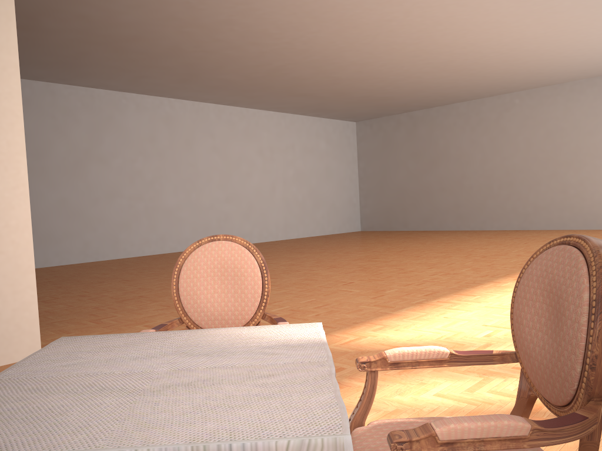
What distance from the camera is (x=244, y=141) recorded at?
15276 millimetres

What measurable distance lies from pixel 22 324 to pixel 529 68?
1216 centimetres

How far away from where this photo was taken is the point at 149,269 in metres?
9.75

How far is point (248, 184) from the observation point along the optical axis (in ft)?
50.5

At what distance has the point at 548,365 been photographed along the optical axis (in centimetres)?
115

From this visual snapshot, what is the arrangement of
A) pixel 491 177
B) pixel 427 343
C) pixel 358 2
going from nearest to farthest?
pixel 427 343
pixel 358 2
pixel 491 177

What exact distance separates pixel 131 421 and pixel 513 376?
2.60m

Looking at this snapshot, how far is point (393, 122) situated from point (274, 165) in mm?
4738

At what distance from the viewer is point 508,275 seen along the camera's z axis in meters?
6.74

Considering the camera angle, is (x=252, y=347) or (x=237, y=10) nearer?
(x=252, y=347)

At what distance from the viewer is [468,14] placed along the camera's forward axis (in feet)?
27.8

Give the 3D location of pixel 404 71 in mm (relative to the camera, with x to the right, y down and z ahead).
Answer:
(2394, -3693, 12025)

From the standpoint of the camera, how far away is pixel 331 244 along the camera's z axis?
13481 millimetres

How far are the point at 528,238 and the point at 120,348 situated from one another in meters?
12.4

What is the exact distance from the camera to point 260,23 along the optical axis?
8.38m

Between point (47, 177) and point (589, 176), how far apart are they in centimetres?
1343

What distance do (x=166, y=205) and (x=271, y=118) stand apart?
4628 mm

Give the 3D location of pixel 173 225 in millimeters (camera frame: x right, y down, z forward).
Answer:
(-3309, -173, 13554)

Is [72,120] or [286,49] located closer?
[286,49]

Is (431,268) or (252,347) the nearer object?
(252,347)

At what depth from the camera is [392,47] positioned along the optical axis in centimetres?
1010

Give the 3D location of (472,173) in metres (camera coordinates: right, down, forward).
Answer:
(5.32, -1.81, 16.13)

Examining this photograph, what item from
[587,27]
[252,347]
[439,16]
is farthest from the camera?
[587,27]
